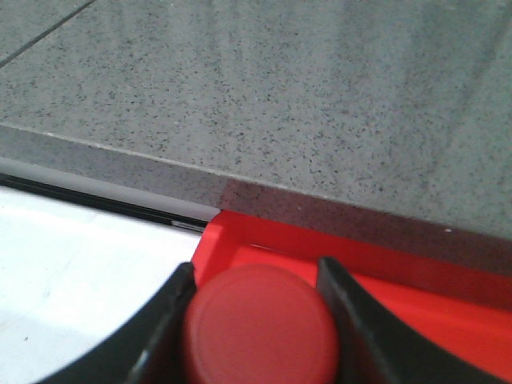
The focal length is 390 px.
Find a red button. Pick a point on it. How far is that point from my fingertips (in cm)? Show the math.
Where the fingertips would meet: at (263, 291), depth: about 11.7 cm
Red button: at (258, 326), depth: about 8.7 cm
Ahead = object depth - fingertip depth = 8.7 - 11.7 = -3.0 cm
Right of the fingertips: about -0.2 cm
Down from the fingertips: about -0.1 cm
Total distance = sqrt(ahead^2 + right^2 + down^2) = sqrt((-3.0)^2 + (-0.2)^2 + (-0.1)^2) = 3.0 cm
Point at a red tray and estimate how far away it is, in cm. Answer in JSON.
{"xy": [458, 306], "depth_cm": 29.8}
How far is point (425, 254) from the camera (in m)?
0.27
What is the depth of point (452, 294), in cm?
29.6
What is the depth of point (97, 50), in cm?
37.8
